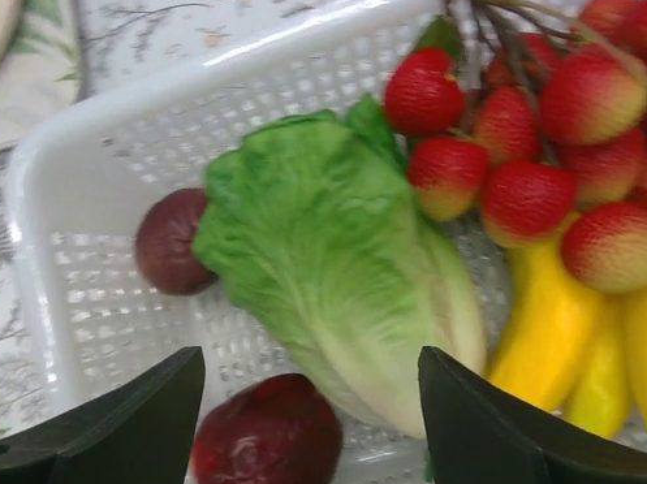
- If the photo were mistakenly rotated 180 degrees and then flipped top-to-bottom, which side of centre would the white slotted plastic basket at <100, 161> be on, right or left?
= right
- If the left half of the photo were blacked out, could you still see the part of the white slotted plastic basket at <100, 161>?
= no
